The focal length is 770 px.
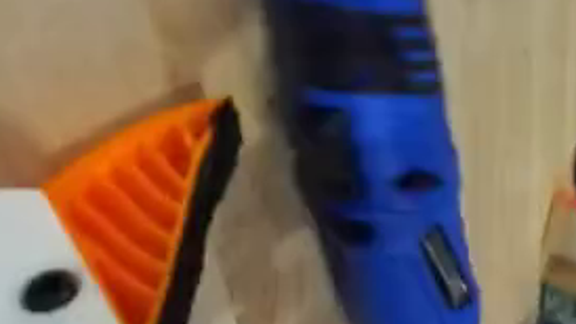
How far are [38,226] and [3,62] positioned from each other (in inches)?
1.38

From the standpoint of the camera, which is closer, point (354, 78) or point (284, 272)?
point (354, 78)

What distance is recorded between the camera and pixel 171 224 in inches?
6.96

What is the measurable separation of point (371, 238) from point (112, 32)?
0.099 metres

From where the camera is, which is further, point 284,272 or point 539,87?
point 539,87

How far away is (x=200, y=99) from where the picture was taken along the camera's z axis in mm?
210

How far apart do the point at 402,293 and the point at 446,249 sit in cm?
2.1

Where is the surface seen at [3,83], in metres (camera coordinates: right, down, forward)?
(-0.059, -0.017, 0.171)

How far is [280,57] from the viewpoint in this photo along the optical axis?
0.721 ft

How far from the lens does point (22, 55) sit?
172 millimetres

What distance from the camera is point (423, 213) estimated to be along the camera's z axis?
0.234 m

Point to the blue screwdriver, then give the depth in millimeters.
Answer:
(352, 108), 210 millimeters

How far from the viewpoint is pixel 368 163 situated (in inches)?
8.66

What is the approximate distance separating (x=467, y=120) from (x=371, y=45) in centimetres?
13.0

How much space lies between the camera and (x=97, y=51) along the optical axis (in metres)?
0.184

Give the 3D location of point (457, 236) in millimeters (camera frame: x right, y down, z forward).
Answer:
(56, 25, 252)

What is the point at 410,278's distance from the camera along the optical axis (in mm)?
247

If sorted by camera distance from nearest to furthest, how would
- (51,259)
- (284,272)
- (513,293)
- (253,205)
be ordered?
(51,259)
(253,205)
(284,272)
(513,293)
